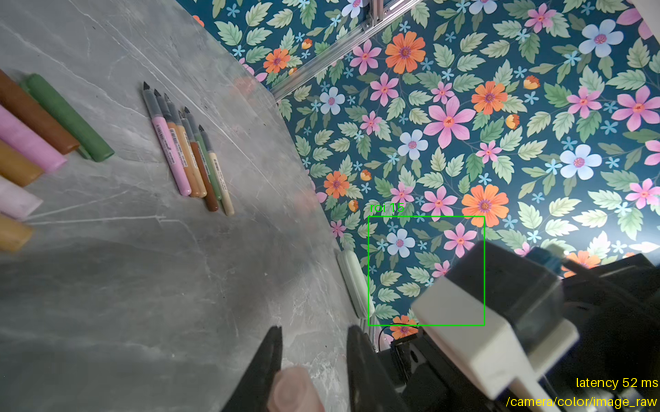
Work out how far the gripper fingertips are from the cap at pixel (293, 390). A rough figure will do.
3 centimeters

